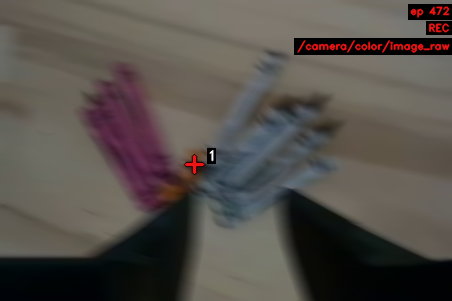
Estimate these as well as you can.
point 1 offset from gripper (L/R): left 2.4 centimeters
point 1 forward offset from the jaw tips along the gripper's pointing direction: 7.1 centimeters
